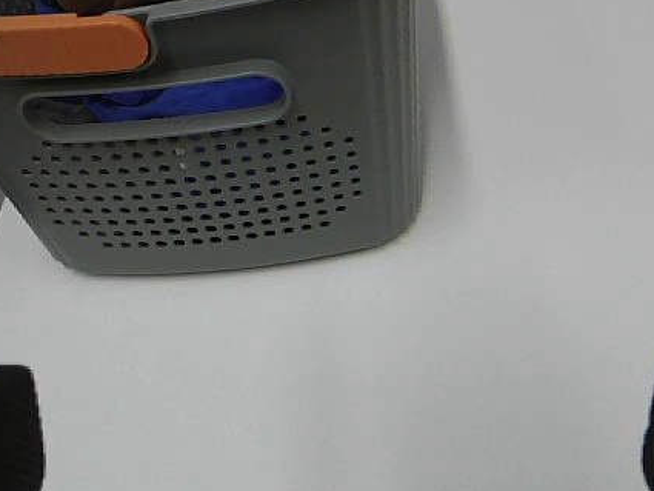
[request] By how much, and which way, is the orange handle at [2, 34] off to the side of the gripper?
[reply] 5.2 inches to the left to line up with the orange handle at [2, 34].
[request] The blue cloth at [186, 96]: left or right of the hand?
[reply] Left.
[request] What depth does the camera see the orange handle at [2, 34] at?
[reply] Looks like 11.9 inches.
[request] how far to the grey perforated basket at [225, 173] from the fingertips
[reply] My estimate: 10.7 inches.
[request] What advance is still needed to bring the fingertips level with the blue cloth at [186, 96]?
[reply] 9.7 inches ahead.
